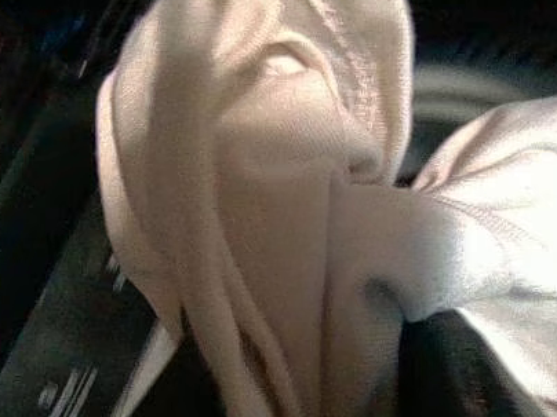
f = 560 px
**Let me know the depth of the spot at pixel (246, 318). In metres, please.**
Roughly 0.068 metres.

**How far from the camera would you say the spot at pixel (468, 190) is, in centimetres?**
Maybe 10.1 centimetres.

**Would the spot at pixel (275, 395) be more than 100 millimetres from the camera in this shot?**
Nope

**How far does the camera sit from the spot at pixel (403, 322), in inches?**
Roughly 2.9 inches.

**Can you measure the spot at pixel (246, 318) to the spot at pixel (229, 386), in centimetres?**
Straight line: 0.9 centimetres.

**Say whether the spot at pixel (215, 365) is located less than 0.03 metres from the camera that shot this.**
Nope

